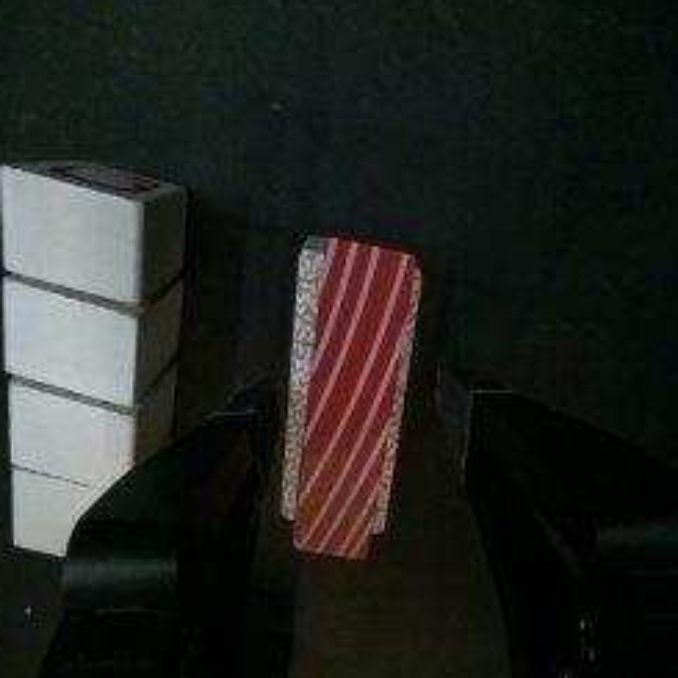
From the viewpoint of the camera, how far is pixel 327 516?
0.134m

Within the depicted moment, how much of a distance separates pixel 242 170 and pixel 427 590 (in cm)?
14.1

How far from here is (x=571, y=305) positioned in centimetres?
14.6

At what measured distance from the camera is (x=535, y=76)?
0.130m

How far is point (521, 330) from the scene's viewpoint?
0.489 feet

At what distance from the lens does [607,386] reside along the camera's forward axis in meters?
0.153

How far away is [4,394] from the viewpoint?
16.2cm

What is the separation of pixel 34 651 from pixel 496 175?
0.243 meters

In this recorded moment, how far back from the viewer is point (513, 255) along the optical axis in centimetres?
14.3

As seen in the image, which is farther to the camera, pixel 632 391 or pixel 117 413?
pixel 632 391

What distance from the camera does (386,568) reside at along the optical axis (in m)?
0.175

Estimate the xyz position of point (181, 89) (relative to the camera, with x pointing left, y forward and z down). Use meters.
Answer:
(0.049, 0.134, -0.058)

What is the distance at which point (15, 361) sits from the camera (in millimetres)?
120

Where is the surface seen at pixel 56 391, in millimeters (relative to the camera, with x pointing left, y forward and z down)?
(81, 123, 11)

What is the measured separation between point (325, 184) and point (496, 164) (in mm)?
54

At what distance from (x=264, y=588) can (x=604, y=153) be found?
0.172 m

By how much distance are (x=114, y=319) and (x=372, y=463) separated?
7.8 cm

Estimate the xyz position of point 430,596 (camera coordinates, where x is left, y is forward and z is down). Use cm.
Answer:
(-3.7, 17.8, 7.9)

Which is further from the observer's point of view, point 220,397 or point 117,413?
point 220,397

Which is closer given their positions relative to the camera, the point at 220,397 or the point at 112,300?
the point at 112,300
